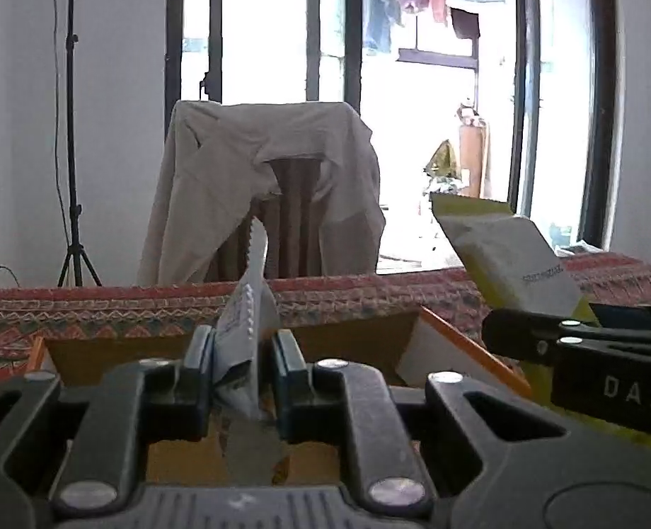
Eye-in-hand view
| point (67, 83) observed depth | 1.47 m. |
| viewer distance to point (287, 203) | 1.24 m. |
| point (562, 56) camera depth | 2.54 m. |
| point (159, 273) camera depth | 1.20 m. |
